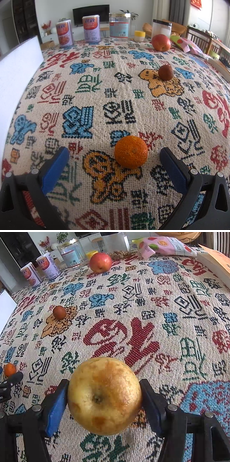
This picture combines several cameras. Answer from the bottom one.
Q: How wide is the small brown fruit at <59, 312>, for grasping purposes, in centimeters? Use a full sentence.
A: In reality, the small brown fruit at <59, 312> is 2.9 cm wide.
